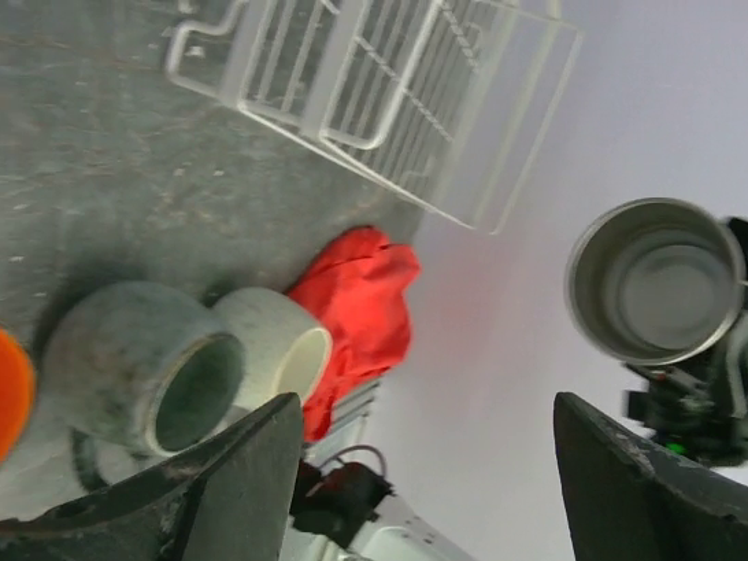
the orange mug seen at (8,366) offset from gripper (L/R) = Left by 16 cm.
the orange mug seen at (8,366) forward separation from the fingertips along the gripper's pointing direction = 4 cm.
